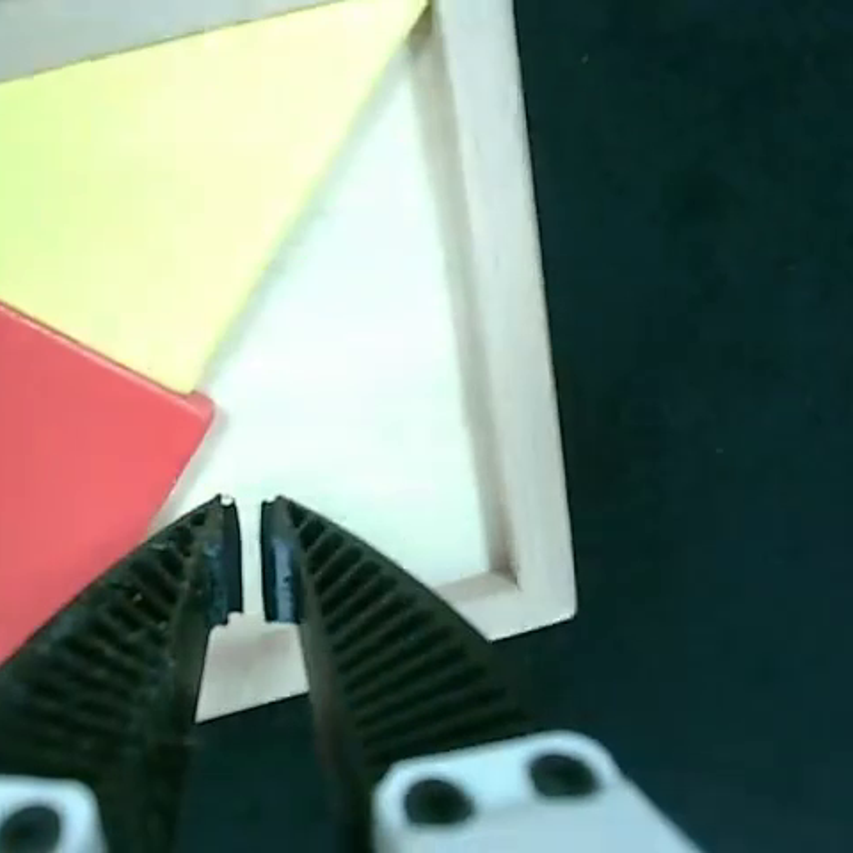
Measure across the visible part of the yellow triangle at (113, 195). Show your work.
Actual size ≈ 4.7 cm
Opposite edges: (81, 63), (158, 380)
Size in pixels = sqrt((158 - 81)^2 + (380 - 63)^2) = 326 px
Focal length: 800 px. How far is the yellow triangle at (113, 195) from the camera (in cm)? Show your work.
Depth = focal length * actual size / size in pixels = 800 * 4.7 / 326 = 11.5 cm
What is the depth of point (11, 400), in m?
0.129
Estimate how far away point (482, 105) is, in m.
0.126
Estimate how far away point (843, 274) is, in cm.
15.3
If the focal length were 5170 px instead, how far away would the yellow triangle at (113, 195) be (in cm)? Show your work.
Depth = focal length * actual size / size in pixels = 5170 * 4.7 / 326 = 74.5 cm
